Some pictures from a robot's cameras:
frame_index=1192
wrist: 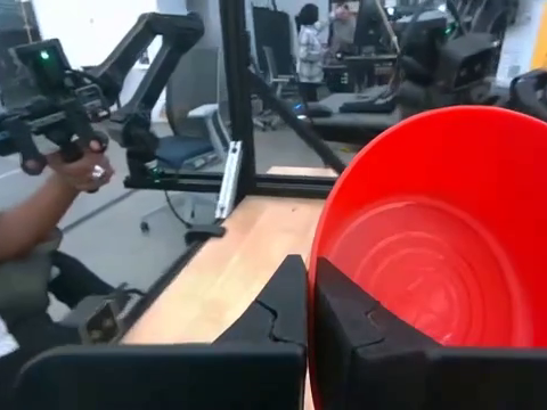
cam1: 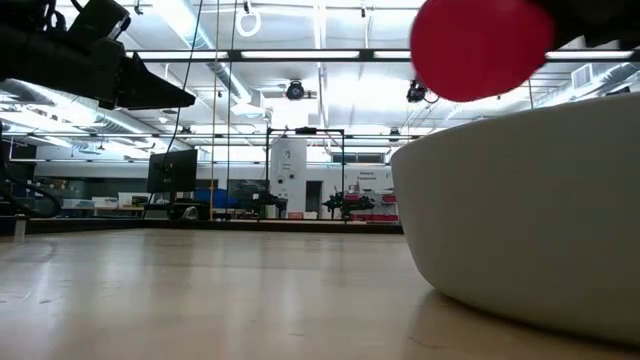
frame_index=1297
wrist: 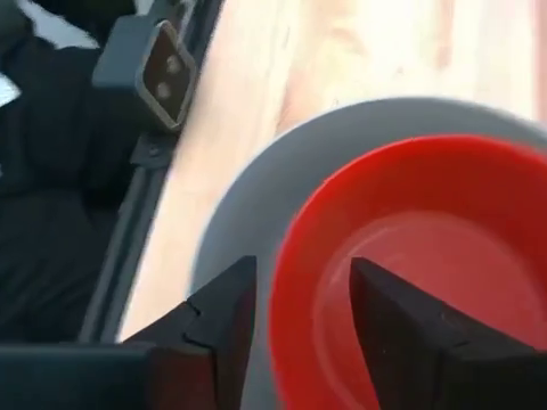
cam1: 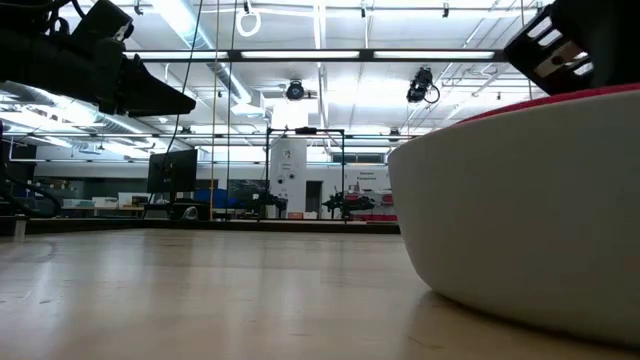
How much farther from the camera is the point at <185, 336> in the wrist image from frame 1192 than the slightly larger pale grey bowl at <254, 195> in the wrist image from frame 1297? 23.4 centimeters
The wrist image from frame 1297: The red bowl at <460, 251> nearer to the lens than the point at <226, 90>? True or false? true
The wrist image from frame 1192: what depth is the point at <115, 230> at 253.7 centimeters
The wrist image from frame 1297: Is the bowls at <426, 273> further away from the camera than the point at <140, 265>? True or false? false
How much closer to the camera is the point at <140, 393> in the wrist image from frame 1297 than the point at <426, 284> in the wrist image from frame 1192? 11.1 centimeters
